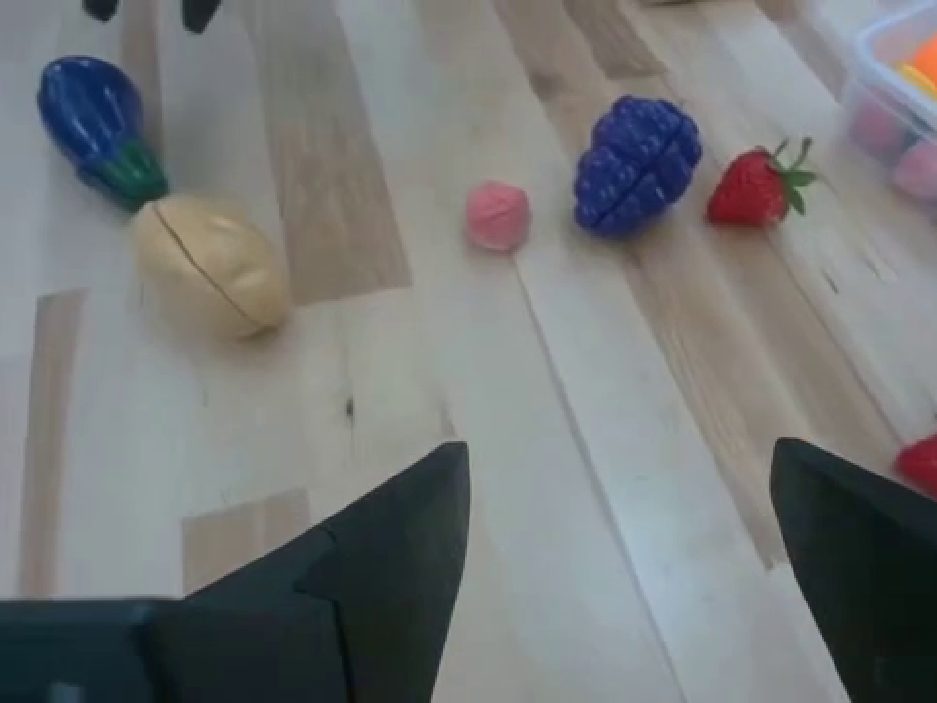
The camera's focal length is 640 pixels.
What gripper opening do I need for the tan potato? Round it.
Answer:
4 cm
